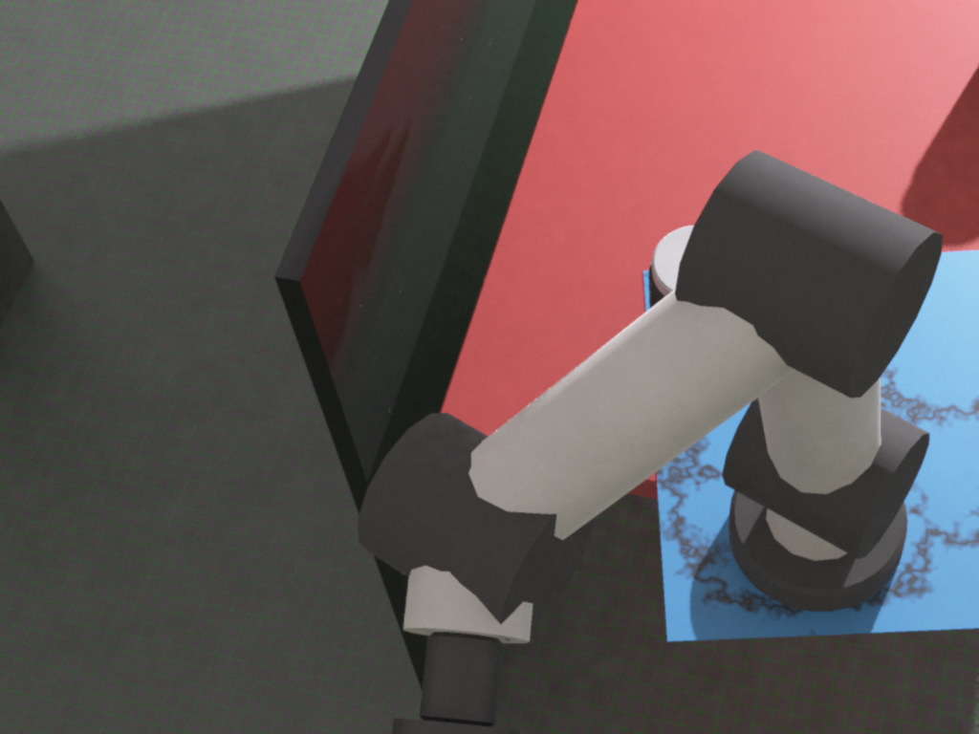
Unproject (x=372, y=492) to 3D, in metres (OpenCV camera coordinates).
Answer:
(-0.072, 0.078, 1.024)

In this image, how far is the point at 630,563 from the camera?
213.0 centimetres

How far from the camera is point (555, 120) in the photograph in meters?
1.569

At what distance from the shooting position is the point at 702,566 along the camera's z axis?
1.301m

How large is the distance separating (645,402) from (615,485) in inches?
2.44

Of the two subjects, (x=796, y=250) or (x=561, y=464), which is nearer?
(x=796, y=250)

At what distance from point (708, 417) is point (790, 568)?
0.342 metres

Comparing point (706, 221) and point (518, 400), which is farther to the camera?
point (518, 400)

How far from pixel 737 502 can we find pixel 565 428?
35.7 centimetres

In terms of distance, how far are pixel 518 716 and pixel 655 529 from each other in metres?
0.306

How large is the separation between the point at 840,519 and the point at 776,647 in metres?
0.930

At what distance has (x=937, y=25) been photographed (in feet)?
5.203

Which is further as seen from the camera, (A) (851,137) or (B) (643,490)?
(A) (851,137)

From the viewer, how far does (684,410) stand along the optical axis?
945 mm

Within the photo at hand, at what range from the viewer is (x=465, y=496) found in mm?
1003

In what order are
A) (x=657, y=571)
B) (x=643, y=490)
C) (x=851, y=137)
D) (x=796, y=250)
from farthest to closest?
(x=657, y=571) → (x=851, y=137) → (x=643, y=490) → (x=796, y=250)

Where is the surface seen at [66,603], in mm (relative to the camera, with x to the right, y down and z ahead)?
(-556, 311, 2182)

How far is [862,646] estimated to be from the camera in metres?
2.036

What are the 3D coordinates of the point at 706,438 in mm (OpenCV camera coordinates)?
(178, 58, 1363)

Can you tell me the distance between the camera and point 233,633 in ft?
6.999

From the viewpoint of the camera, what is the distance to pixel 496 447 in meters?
1.005

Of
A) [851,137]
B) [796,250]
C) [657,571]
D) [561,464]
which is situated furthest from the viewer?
[657,571]

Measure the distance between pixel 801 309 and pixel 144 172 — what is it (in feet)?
6.075
